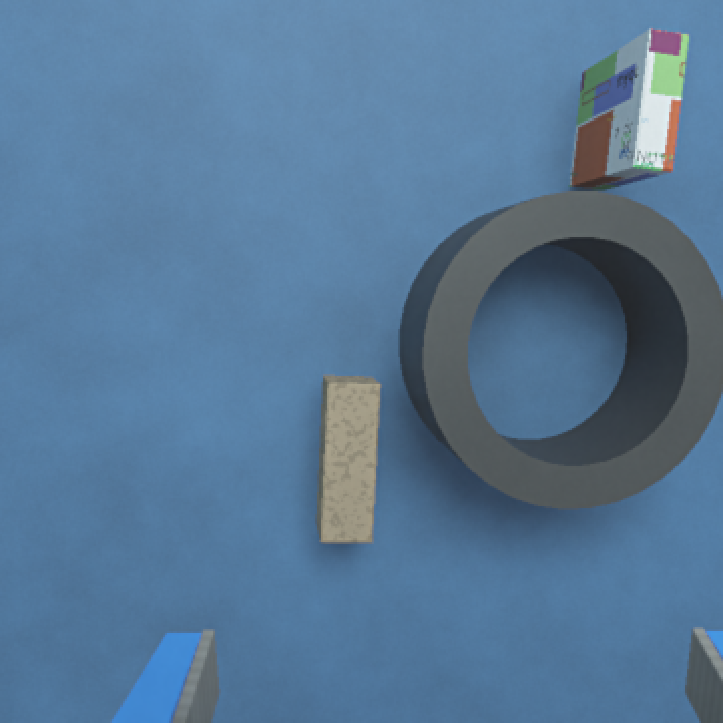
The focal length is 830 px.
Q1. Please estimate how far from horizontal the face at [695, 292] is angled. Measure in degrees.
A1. 0

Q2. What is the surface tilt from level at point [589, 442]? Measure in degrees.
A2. 90

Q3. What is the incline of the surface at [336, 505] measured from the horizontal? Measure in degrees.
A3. 1

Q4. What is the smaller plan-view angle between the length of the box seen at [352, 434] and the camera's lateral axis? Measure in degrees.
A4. 87

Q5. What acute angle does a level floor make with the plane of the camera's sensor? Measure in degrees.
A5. 9

